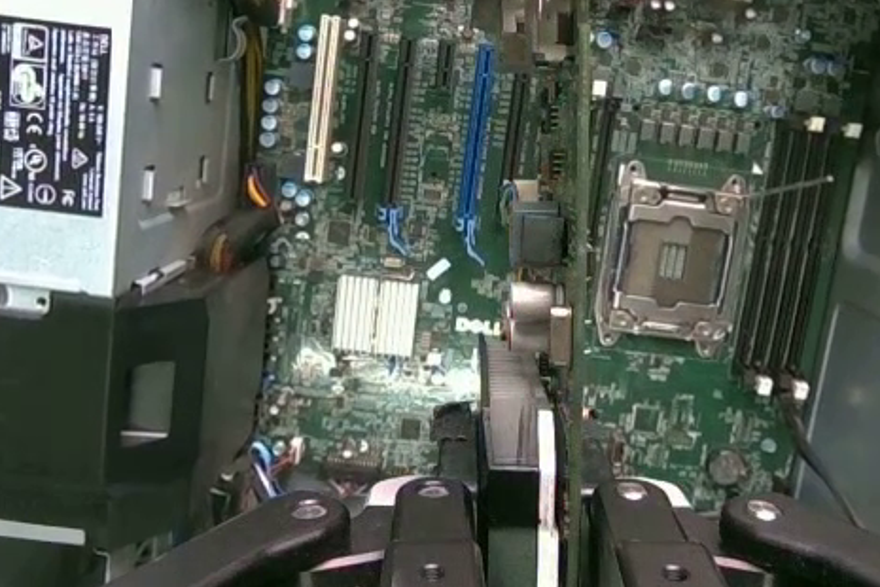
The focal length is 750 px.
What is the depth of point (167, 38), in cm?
28.2
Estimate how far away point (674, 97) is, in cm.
39.7
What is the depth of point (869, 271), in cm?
38.3
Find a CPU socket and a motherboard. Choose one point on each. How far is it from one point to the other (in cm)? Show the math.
CPU socket: pixel (674, 237), depth: about 40.6 cm
Motherboard: pixel (422, 156), depth: about 40.0 cm
Gap across the image: about 14.3 cm
Depth gap = 40.6 - 40.0 = 0.6 cm
Total distance = sqrt(gap across the image^2 + depth gap^2) = sqrt(14.3^2 + 0.6^2) = 14.3 cm
